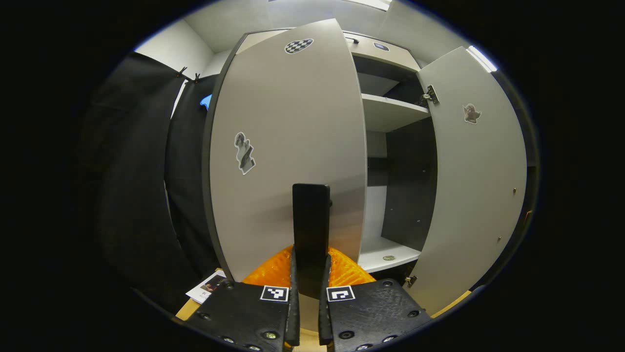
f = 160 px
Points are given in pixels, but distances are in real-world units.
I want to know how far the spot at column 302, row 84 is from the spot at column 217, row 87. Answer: ~16.8 cm.
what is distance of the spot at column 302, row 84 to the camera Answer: ~17.7 cm.
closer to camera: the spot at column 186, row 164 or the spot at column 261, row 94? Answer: The spot at column 261, row 94.
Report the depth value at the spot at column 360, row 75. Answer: ~35.9 cm.
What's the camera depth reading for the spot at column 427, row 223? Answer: ~31.3 cm.
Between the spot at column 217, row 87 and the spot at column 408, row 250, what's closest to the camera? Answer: The spot at column 217, row 87.
